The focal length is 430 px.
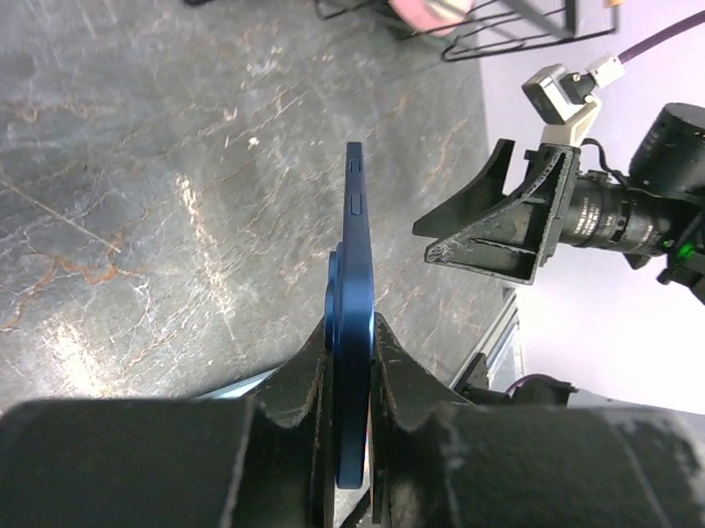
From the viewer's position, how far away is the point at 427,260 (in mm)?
336

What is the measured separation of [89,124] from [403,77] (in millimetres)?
346

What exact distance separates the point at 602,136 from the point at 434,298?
1.231 feet

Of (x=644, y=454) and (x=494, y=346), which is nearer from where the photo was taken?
(x=644, y=454)

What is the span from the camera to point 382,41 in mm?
443

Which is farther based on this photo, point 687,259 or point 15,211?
point 687,259

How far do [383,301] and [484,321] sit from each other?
32.1 centimetres

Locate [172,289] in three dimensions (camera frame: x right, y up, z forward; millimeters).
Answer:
(-109, -15, 262)

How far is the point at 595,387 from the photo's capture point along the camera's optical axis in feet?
2.684

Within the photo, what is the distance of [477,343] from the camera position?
0.682 metres

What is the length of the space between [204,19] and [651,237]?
0.367m

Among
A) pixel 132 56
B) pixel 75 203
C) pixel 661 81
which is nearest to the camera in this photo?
pixel 75 203

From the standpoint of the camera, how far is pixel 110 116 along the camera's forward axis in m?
0.231

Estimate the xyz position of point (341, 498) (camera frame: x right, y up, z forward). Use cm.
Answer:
(-1.0, -22.0, 40.2)

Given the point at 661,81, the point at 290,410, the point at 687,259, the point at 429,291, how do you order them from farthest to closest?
the point at 661,81 > the point at 429,291 > the point at 687,259 > the point at 290,410

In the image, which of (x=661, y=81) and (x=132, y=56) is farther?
(x=661, y=81)

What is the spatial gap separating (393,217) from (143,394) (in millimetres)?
300

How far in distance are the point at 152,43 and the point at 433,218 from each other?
261 millimetres

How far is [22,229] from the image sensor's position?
0.201 meters

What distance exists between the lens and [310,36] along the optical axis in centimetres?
35.5

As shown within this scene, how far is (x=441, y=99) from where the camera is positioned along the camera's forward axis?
56.0cm

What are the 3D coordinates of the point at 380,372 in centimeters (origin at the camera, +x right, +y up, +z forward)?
(0.6, -2.3, 9.3)

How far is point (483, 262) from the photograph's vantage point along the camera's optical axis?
332 mm
